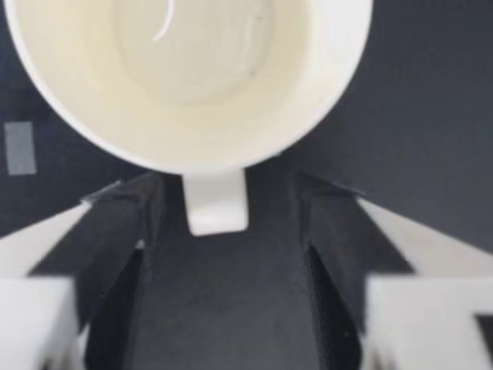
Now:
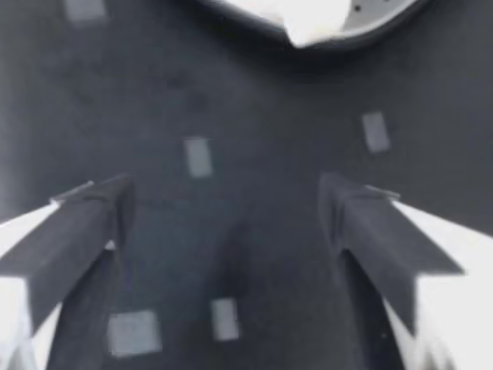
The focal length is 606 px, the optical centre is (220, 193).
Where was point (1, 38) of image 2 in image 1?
out of view
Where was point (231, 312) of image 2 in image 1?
[29, 141]
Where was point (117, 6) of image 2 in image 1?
out of view
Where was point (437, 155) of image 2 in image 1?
out of view
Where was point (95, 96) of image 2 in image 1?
out of view
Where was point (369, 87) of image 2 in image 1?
out of view
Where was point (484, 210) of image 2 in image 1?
[381, 29]
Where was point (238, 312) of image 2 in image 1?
[39, 141]
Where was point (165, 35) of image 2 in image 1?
out of view
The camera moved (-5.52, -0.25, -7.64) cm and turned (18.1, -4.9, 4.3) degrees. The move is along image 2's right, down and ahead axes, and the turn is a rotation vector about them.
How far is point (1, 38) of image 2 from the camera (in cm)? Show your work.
Match in image 1: out of view, so can't triangulate
Depth ~ 31.5 cm
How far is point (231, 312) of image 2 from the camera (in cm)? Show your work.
Match in image 1: (29, 141)
Lens distortion: small
With the camera's turn undone = (29, 141) rotated by (-18.1, 4.9, -4.3) degrees = (85, 347)
Shift in x = 85 - 231 = -146 px
Pixels from centre = 85 - 220 = -135 px
Depth = (focal length * move right - pixels from centre * move ahead) / shift = (606 * (-5.52) - (-135) * (-7.64)) / (-146) = (-3345.12 - 1031.4) / (-146) = -4376.52 / (-146) = 30.0 cm
